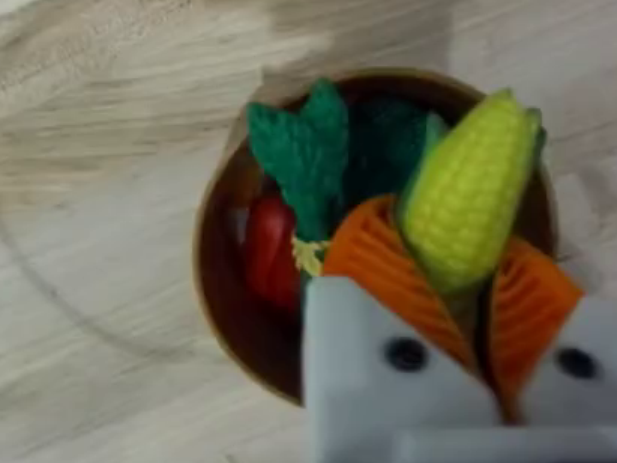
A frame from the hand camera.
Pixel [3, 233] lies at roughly 304 mm from the camera.
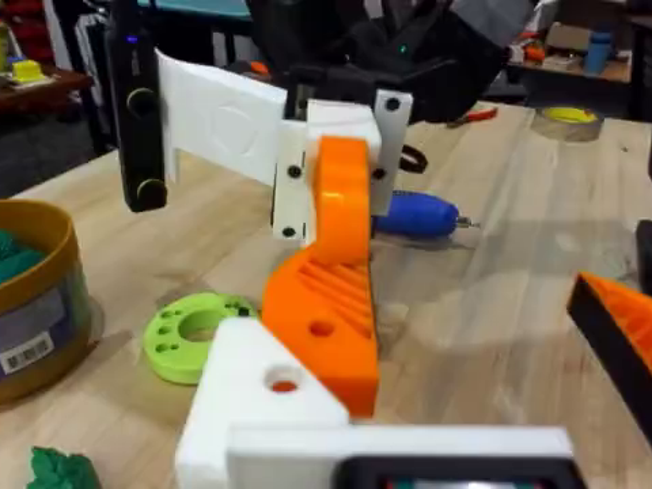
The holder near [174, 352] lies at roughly 365 mm from the camera.
